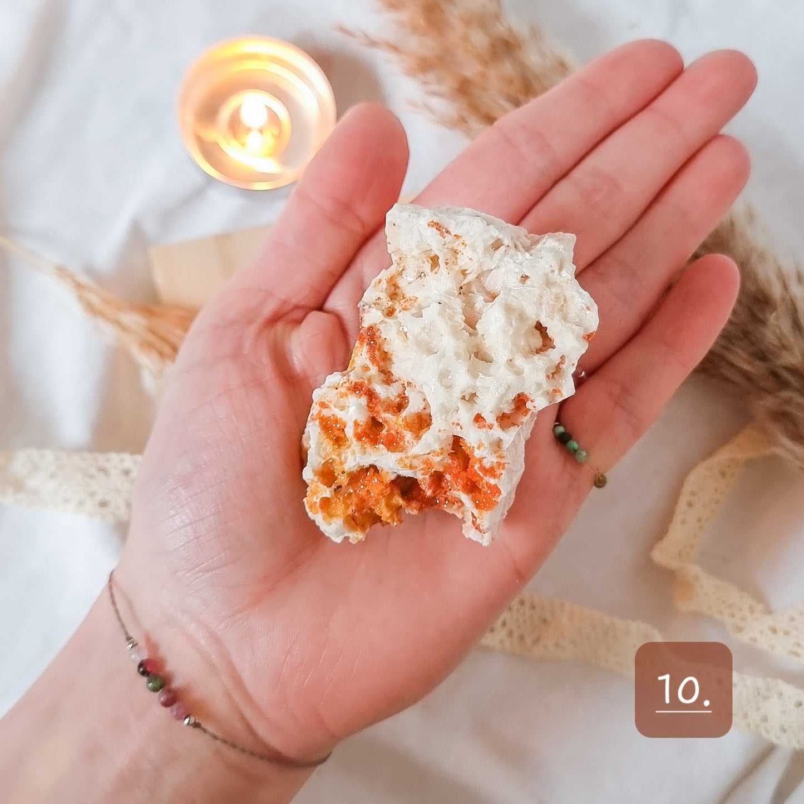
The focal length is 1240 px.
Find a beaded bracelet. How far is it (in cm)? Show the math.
Location: (178, 705)
Endpoints: (106, 585), (317, 766)
Size in the image = √((317 - 106)² + (766 - 585)²) = 278 px
Actual size ≈ 5.8 cm
Distance from the camera = focal length · actual size / size in the image = 1240 · 5.8 / 278 = 25.9 cm
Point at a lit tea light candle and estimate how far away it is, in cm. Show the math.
Location: (256, 112)
Endpoints: (182, 126), (333, 97)
Size in the image = √((333 - 182)² + (126 - 97)²) = 154 px
Actual size ≈ 4.0 cm
Distance from the camera = focal length · actual size / size in the image = 1240 · 4.0 / 154 = 32.2 cm
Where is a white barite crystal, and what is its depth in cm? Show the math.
Location: (445, 373)
Endpoints: (351, 539), (525, 231)
Size in the image = √((525 - 351)² + (539 - 231)²) = 354 px
Actual size ≈ 6.8 cm
Distance from the camera = focal length · actual size / size in the image = 1240 · 6.8 / 354 = 23.8 cm
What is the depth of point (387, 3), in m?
0.315
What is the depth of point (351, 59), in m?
0.323
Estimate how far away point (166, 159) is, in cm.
31.9
